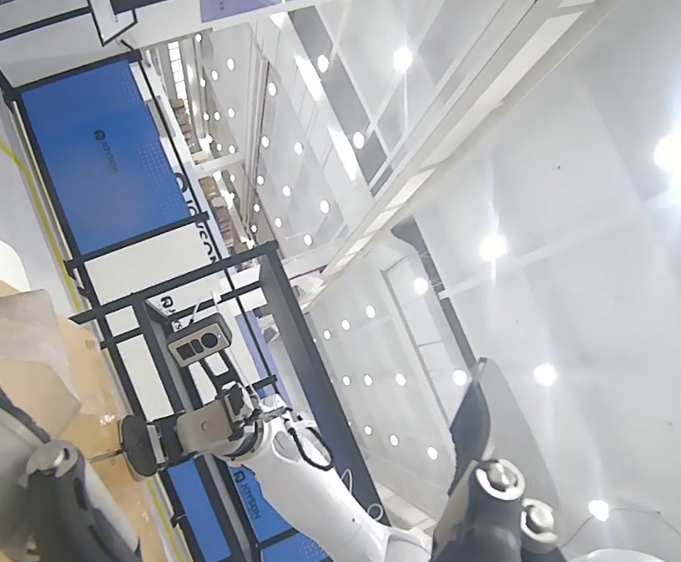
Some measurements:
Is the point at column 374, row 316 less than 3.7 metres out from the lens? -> nope
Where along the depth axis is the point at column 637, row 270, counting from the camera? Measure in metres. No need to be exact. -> approx. 4.54 metres
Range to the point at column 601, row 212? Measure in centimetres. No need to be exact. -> approx. 470 centimetres
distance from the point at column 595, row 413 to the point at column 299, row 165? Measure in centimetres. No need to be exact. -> approx. 512 centimetres
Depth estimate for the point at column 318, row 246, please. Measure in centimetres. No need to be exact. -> approx. 635 centimetres
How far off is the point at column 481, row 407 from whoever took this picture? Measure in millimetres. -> approx. 103 millimetres
